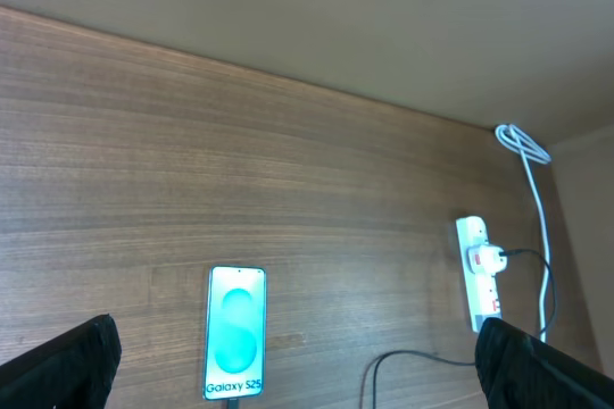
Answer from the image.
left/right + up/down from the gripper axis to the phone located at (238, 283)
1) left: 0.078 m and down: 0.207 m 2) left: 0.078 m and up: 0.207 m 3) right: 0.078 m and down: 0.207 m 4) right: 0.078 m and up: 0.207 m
1
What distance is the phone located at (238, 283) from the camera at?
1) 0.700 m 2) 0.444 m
2
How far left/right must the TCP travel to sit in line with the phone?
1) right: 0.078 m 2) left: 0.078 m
2
